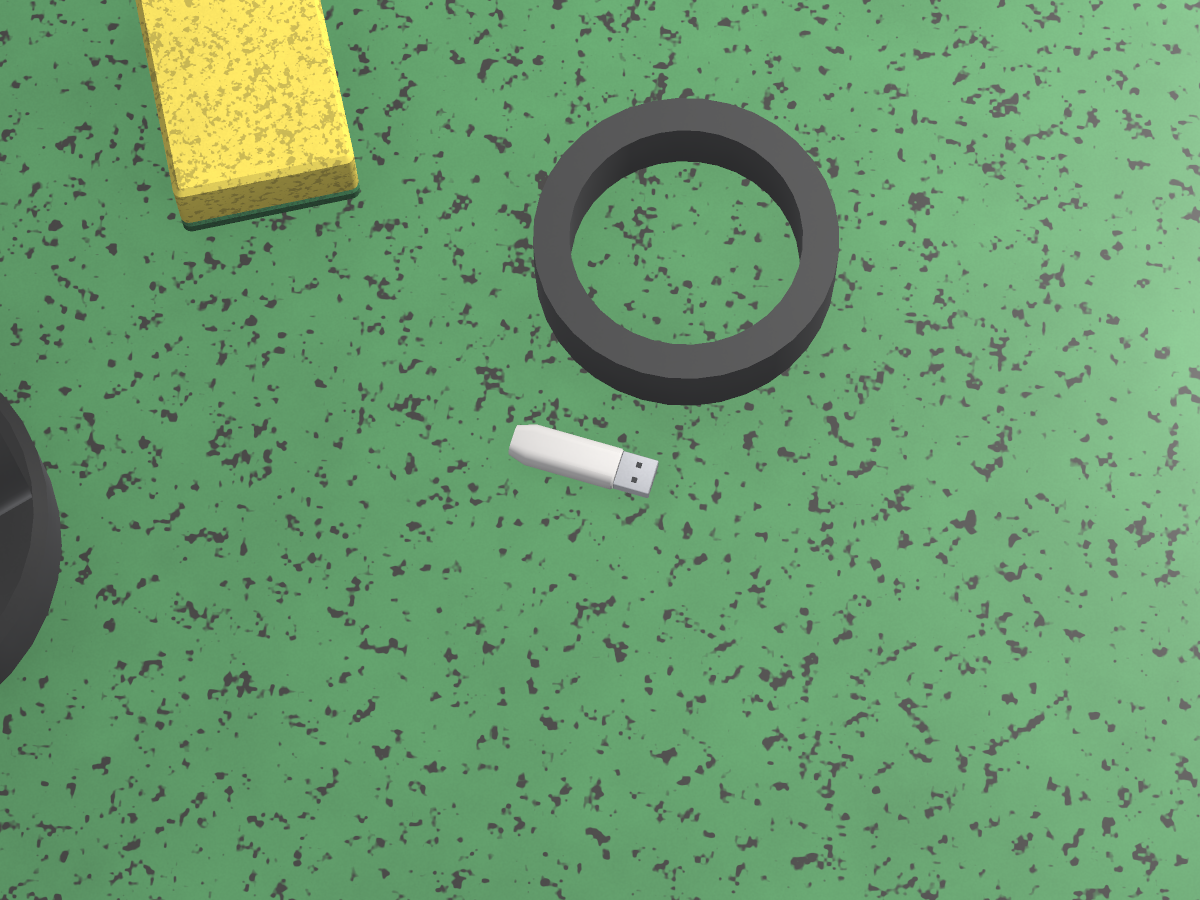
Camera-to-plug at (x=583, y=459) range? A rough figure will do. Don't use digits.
Forty-four inches
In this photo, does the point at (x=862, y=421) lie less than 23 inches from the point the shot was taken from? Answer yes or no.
No
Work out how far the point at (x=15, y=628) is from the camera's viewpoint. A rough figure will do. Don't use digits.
Forty-three inches
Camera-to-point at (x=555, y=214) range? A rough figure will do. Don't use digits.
Forty-five inches
